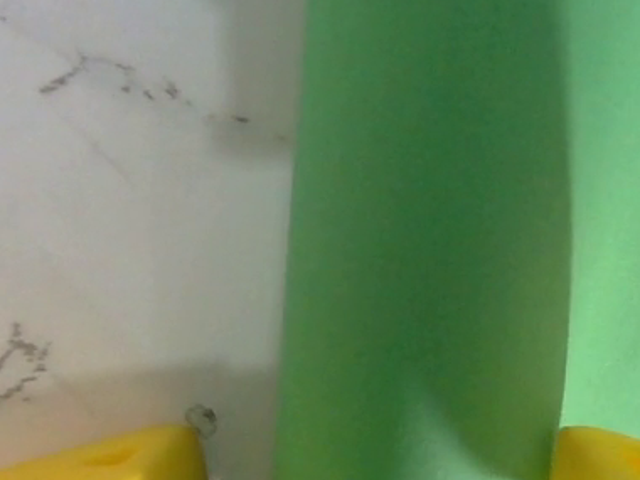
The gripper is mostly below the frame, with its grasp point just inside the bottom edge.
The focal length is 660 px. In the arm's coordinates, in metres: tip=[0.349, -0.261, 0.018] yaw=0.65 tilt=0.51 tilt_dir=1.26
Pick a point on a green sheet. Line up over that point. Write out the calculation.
Green sheet: at (551, 37)
Spot straight below the gripper: (369, 451)
Error right in the image ≈ 0.028 m
Error up in the image ≈ 0.059 m
Image right, in the arm's axes = (cos(yaw), sin(yaw)) = (cos(0.65), sin(0.65)) = (0.796, 0.605)
Image up, in the arm's axes = (-sin(yaw), cos(yaw)) = (-0.605, 0.796)
Move = error right · image right + error up · image up = 0.028 · (0.796, 0.605) + 0.059 · (-0.605, 0.796) = (-0.013, 0.064) m
Target = tip + move = (0.349, -0.261) + (-0.013, 0.064) = (0.336, -0.197) m
Distance to move = √((-0.013)² + 0.064²) = 0.065 m
Lined up already (within 0.02 m)? 0.065 ≥ 0.02, so no
